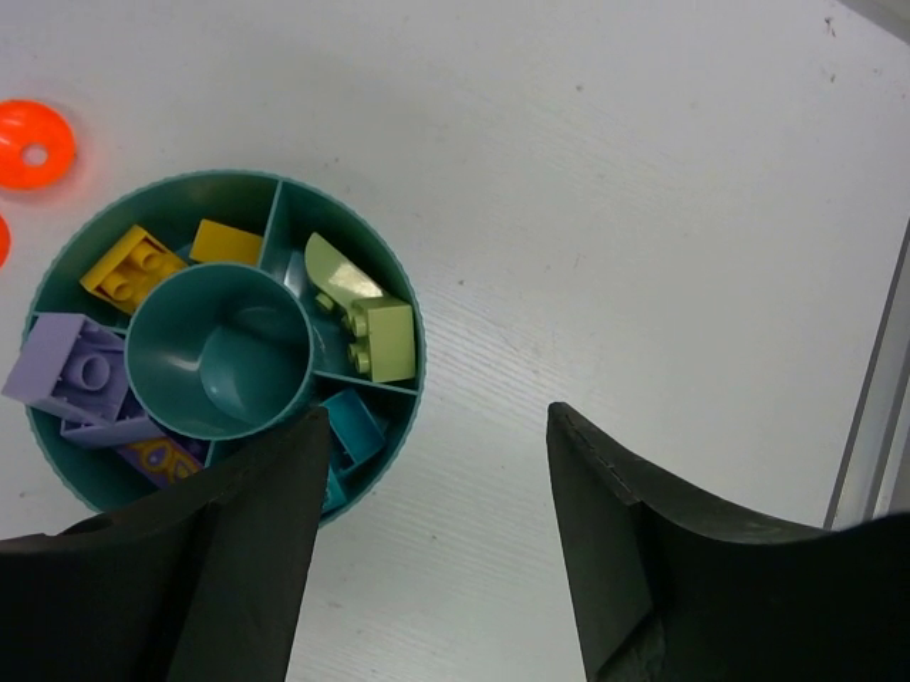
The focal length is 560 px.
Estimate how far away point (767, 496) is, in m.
0.357
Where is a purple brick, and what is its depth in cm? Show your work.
Position in the image: (67, 375)
Edges: (54, 413), (93, 323)
Span in pixels = √((93 - 54)² + (413 - 323)²) = 98 px
Actual span ≈ 3.3 cm
Depth = focal length × actual span / span in pixels = 560 × 3.3 / 98 = 18.9 cm
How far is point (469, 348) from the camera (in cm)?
33.0
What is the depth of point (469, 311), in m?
0.332
